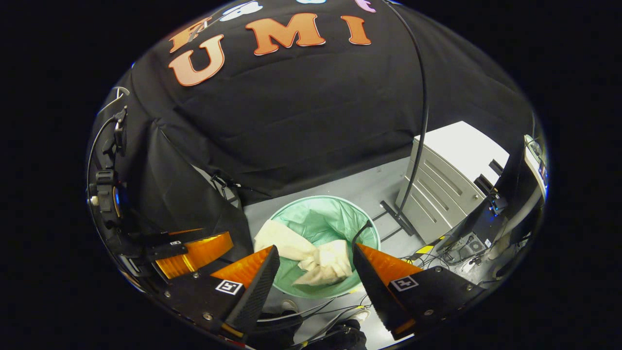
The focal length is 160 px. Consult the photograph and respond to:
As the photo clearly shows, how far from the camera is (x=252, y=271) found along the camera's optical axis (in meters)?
0.092

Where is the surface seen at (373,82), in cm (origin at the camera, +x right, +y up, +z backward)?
(33.7, 59.8, -64.7)

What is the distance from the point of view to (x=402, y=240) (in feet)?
2.162

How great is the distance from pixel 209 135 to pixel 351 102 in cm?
79.7

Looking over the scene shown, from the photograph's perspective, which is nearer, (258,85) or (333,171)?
(258,85)

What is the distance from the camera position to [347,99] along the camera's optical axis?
0.701m

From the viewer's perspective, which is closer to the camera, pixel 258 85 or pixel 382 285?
pixel 382 285

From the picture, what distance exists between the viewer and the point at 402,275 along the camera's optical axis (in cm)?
7.3

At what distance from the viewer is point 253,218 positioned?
0.971m

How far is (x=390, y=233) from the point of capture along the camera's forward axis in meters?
0.707

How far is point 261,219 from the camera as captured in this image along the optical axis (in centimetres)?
95.9

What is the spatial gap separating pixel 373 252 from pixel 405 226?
0.766m

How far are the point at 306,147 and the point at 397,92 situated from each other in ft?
2.275

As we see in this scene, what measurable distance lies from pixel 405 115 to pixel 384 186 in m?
0.570

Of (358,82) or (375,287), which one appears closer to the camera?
(375,287)

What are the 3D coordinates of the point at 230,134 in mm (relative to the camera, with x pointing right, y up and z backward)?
(-429, 261, -706)

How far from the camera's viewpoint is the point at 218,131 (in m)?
0.672

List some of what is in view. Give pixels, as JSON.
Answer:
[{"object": "black cable", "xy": [423, 121]}, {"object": "grey cabinet", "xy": [447, 180]}]
